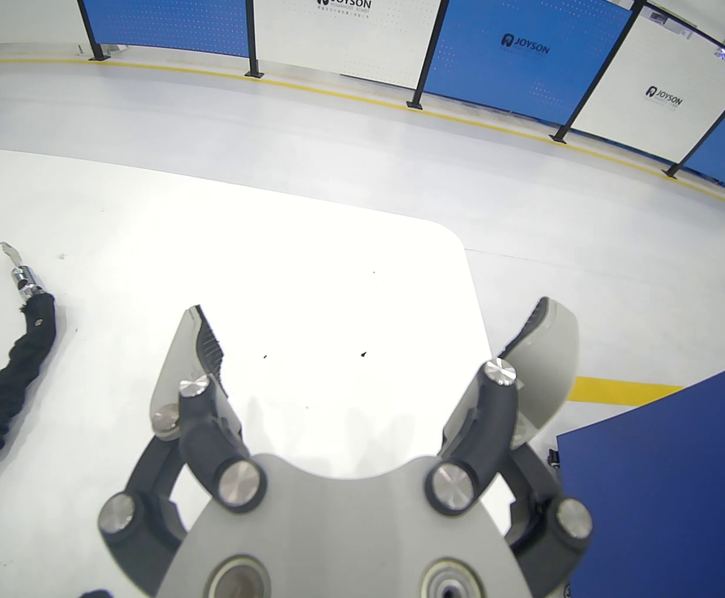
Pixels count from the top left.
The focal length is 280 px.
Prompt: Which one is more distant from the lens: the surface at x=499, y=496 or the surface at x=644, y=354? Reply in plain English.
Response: The surface at x=644, y=354 is deeper.

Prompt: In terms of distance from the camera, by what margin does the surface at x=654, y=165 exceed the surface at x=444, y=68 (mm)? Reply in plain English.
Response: The surface at x=654, y=165 is farther by 593 millimetres.

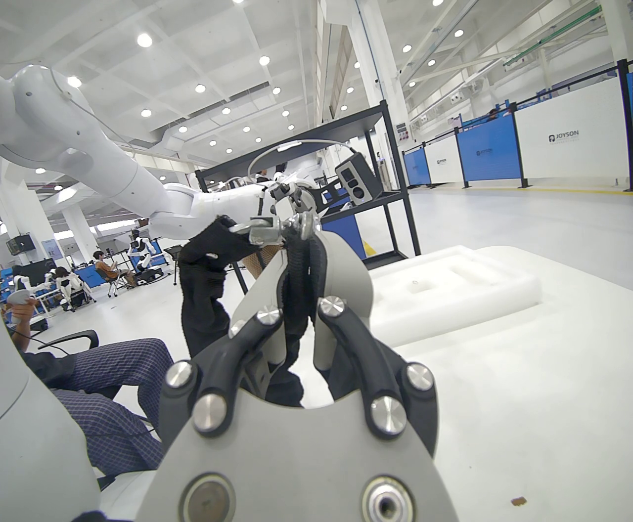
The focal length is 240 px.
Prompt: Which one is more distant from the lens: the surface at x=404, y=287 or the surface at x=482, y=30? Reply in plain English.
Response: The surface at x=482, y=30 is deeper.

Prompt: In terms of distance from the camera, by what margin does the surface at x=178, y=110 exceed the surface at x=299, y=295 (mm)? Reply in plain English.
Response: The surface at x=178, y=110 is farther by 5005 millimetres.

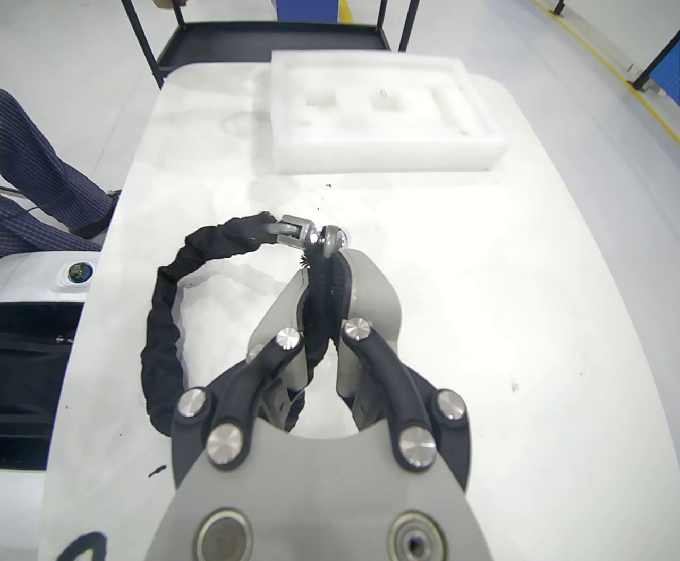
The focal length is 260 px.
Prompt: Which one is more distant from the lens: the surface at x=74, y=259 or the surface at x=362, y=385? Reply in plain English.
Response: The surface at x=74, y=259 is deeper.

